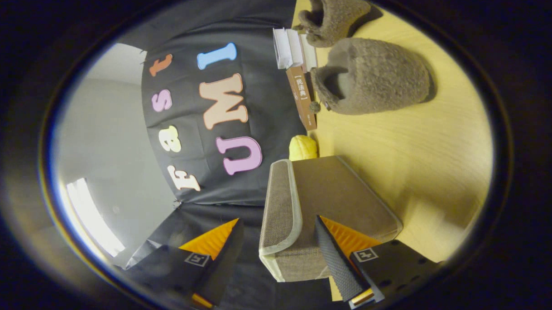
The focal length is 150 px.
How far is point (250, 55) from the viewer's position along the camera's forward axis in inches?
29.28

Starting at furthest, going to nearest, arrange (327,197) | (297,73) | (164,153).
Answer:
(164,153)
(297,73)
(327,197)

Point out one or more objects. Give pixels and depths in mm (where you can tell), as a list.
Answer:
- brown book (302, 96): 484 mm
- wooden table (439, 157)
- brown fabric storage box (344, 194): 182 mm

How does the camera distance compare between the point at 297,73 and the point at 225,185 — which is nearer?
the point at 297,73

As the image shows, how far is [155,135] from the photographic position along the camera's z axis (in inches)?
41.85

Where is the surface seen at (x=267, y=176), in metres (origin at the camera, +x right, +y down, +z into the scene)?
(-0.063, 0.184, 1.124)

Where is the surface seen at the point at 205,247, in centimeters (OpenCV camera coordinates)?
(-5.0, 7.3, 7.5)

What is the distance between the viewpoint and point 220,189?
121.6cm

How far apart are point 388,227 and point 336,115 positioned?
11.88 inches

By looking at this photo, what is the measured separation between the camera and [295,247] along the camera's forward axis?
11.1 centimetres

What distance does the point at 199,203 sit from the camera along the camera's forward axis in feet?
4.13

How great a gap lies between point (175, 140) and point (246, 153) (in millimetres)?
661

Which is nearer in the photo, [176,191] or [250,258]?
[250,258]

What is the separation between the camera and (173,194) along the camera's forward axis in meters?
1.36

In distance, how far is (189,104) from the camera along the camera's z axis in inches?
36.23

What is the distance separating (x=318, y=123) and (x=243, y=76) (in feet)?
2.12

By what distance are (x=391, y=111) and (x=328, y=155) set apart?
0.30m

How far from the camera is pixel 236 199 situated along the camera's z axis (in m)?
1.23
